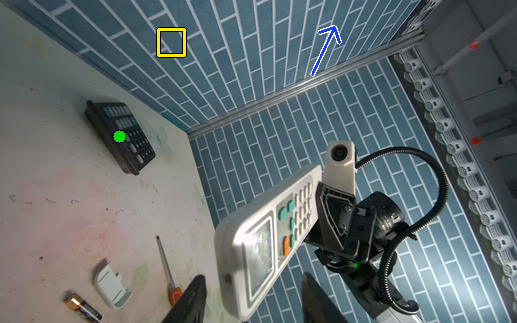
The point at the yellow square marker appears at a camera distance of 39.3 cm.
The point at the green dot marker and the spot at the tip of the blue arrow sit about 59.8 cm from each other.
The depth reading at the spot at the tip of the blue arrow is 50.8 cm.
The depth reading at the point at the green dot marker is 31.9 cm.
